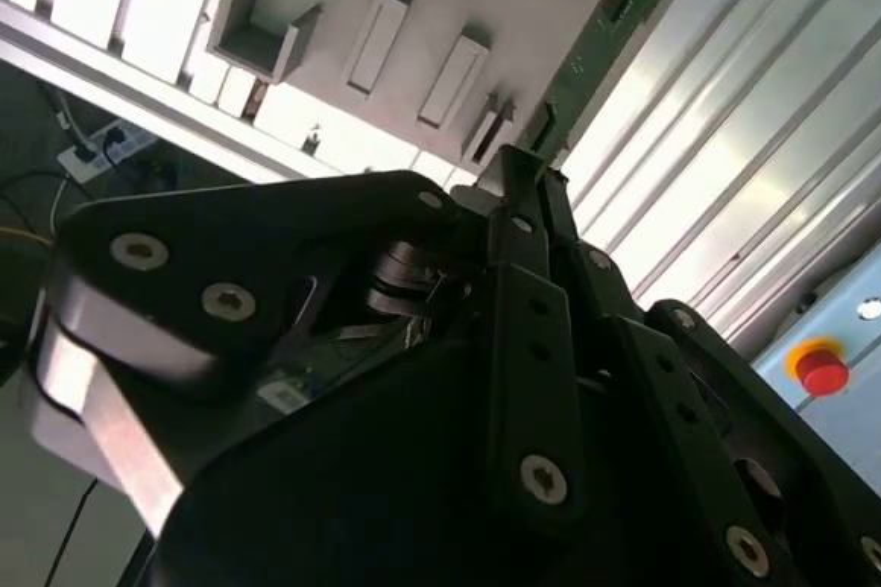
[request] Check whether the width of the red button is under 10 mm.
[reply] no
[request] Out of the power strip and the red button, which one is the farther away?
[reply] power strip
